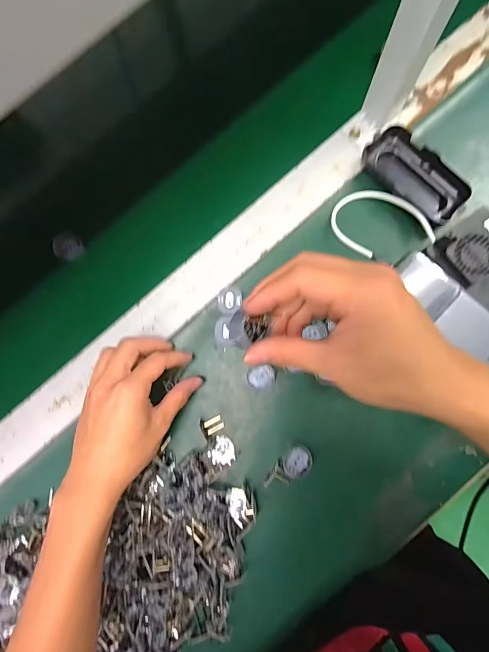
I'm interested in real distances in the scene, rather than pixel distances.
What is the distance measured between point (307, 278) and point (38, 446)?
336mm

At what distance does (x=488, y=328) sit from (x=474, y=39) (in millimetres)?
323

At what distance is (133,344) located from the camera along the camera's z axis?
33.8 centimetres

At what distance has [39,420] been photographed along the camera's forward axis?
0.379 metres

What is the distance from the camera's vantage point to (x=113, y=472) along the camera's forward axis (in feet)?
0.939

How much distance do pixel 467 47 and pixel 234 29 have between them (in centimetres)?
59.3

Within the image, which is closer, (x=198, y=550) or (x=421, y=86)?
(x=198, y=550)

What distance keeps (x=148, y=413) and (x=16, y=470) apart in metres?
0.182

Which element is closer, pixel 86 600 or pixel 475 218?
pixel 86 600

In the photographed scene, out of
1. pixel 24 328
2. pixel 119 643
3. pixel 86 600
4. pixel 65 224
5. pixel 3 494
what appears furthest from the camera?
pixel 65 224

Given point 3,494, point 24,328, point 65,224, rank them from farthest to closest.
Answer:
point 65,224 > point 24,328 > point 3,494

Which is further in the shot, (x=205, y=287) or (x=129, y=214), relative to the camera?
(x=129, y=214)

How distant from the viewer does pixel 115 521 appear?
0.357 metres

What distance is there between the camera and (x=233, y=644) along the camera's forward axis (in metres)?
0.344

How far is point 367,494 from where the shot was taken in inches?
13.60

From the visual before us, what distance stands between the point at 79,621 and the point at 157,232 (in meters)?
0.389

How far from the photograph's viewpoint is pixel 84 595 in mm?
270

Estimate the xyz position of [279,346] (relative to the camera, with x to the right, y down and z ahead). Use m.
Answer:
(0.022, 0.012, 0.225)

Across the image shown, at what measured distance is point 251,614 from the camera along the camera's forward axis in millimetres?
347

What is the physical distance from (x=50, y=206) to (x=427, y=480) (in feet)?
3.248

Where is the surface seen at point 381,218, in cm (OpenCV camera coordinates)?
(14.7, -11.6, 39.6)

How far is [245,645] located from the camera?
13.52 inches

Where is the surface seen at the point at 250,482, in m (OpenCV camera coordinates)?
(0.006, 0.154, 0.363)
